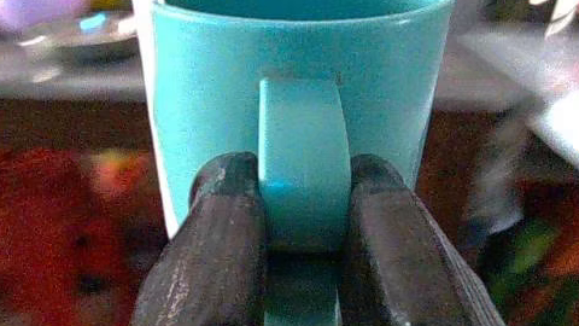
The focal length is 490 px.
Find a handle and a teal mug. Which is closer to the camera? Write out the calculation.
Handle: pixel (407, 281), depth ~ 6.0 cm
Teal mug: pixel (303, 65), depth ~ 9.2 cm
Compare the depths: 6.0 < 9.2
Closer: handle
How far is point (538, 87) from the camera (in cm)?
51.8
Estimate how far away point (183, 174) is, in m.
0.120
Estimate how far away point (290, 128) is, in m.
0.083
